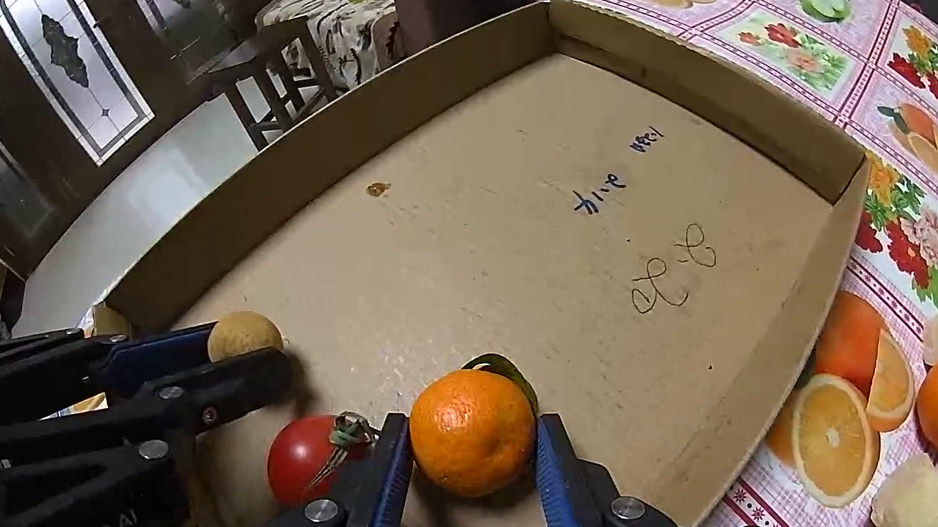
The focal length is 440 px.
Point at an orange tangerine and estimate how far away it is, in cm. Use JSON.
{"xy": [473, 433], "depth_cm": 10.5}
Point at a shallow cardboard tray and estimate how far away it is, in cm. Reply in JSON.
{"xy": [529, 250], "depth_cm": 16.9}
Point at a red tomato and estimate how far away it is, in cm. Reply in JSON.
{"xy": [303, 457], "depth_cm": 10.8}
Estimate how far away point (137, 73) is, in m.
1.845
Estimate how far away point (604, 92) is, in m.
0.215
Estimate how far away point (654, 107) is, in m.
0.204
